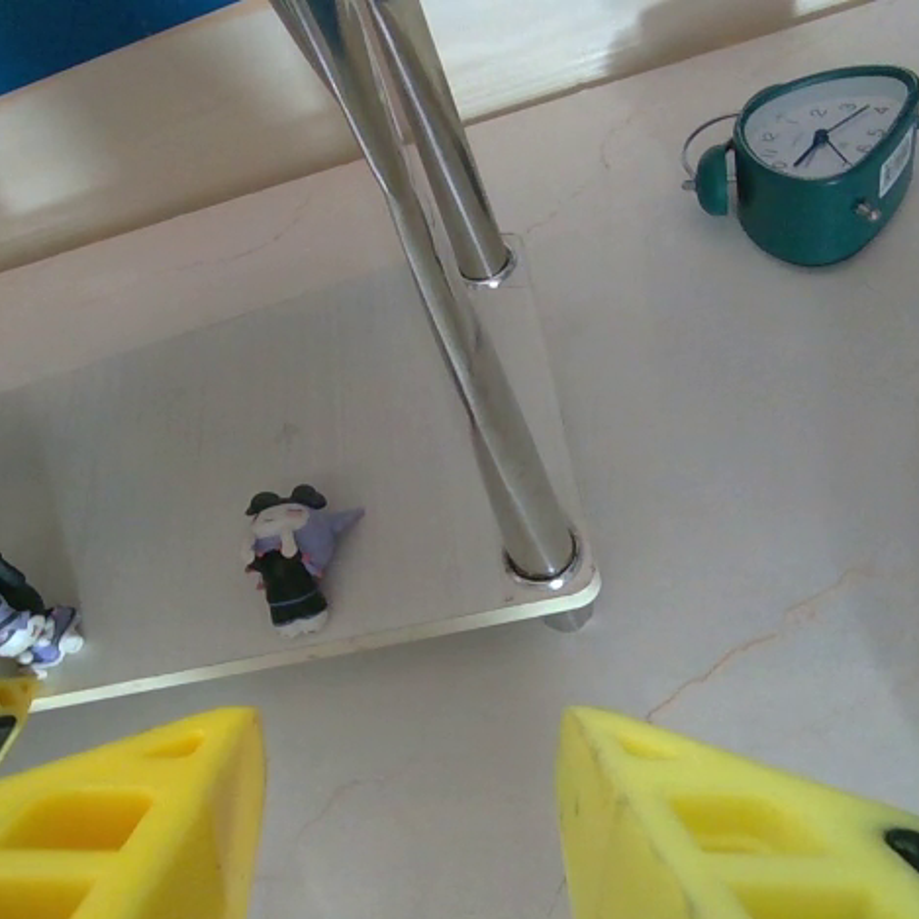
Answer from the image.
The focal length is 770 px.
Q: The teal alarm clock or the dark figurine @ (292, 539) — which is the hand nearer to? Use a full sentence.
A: Given the teal alarm clock and the dark figurine @ (292, 539), the closer one to the gripper is the dark figurine.
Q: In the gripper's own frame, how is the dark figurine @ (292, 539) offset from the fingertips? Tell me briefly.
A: Shift 0.045 m left, 0.087 m down and 0.187 m forward.
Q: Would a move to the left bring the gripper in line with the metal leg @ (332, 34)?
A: yep
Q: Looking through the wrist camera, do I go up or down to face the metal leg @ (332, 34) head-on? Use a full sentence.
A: Seen from the hand camera, aiming at the metal leg @ (332, 34) calls for a shift up.
